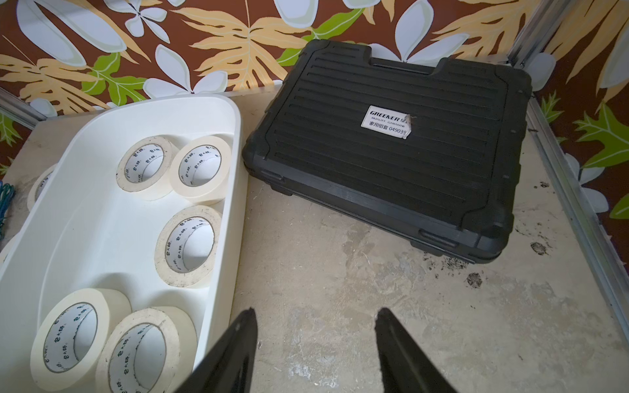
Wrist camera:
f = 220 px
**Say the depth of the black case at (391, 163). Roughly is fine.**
12 inches.

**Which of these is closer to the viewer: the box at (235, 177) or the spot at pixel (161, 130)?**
The box at (235, 177).

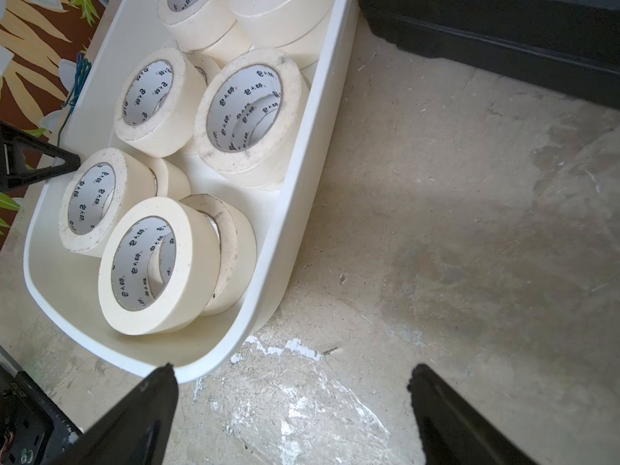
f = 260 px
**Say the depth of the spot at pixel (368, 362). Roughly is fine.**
9 inches.

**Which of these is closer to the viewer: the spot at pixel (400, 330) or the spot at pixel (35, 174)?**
The spot at pixel (400, 330).

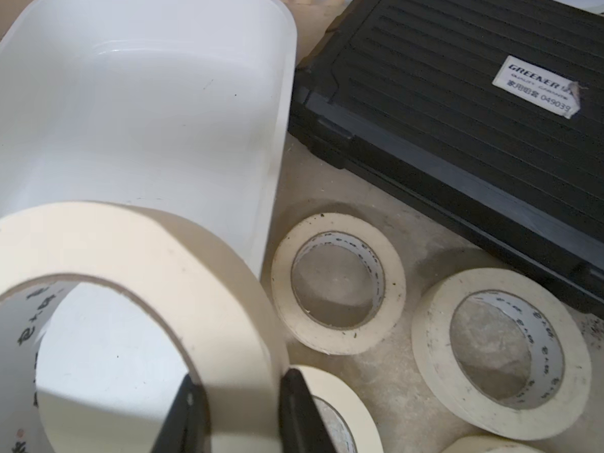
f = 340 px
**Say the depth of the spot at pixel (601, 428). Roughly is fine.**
13 inches.

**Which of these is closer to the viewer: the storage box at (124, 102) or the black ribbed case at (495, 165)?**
The black ribbed case.

